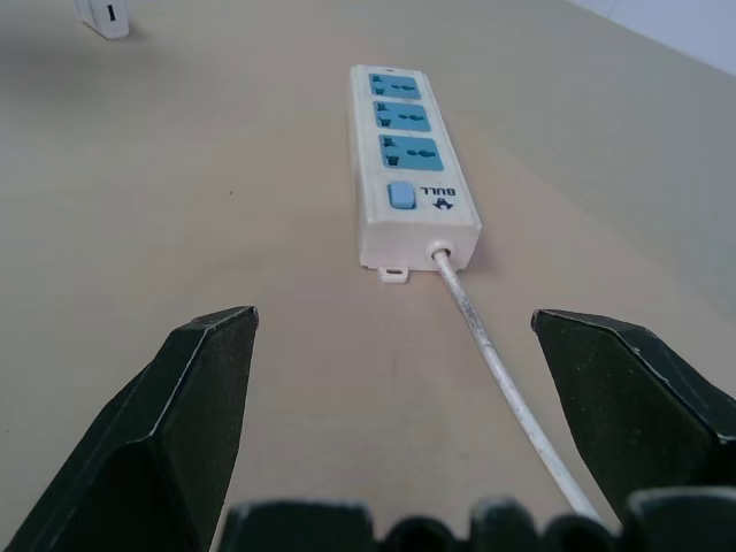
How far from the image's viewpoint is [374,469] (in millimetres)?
167

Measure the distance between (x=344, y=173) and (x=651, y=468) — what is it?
0.839 ft

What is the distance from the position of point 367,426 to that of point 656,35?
0.610m

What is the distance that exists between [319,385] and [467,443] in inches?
2.51

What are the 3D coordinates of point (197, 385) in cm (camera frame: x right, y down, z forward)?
(-2.5, 1.7, 6.8)

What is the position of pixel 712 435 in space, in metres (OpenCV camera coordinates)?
(0.045, 0.020, 0.057)

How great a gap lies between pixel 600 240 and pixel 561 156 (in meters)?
0.097

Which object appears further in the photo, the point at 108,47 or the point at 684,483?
the point at 108,47

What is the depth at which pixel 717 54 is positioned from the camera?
0.496m

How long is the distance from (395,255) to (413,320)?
33 mm

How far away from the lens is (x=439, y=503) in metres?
0.163

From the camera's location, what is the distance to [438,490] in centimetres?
16.6

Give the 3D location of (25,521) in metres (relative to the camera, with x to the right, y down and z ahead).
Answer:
(-0.039, 0.029, 0.052)

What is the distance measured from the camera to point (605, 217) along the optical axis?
304 mm

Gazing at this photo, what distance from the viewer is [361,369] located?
7.74 inches

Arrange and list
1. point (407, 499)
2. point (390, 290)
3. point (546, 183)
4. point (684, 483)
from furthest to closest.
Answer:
point (546, 183), point (390, 290), point (407, 499), point (684, 483)

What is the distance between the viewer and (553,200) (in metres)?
0.309

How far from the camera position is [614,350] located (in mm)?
75

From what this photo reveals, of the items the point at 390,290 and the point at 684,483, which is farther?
the point at 390,290

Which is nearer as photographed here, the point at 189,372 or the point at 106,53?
the point at 189,372

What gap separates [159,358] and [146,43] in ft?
1.347

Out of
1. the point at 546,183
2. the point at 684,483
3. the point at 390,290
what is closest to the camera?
the point at 684,483

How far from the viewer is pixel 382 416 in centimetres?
18.3
